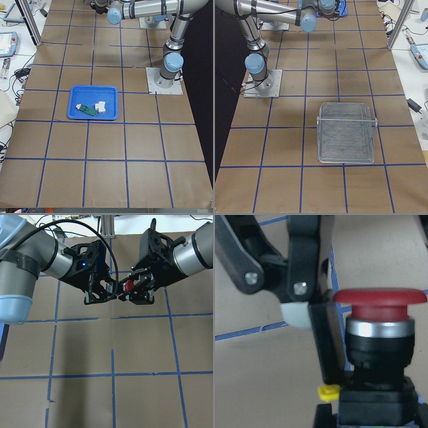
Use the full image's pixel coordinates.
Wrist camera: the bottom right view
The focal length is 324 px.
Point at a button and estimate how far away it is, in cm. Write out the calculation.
Location: (379, 297)
Edges: (380, 287), (380, 321)
Size in pixels = 321 − 287 = 34 px
True size ≈ 1.3 cm
Distance = focal length × true size / size in pixels = 324 × 1.3 / 34 = 12.4 cm
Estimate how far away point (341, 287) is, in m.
0.544
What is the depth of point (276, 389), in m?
0.480
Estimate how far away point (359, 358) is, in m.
0.129
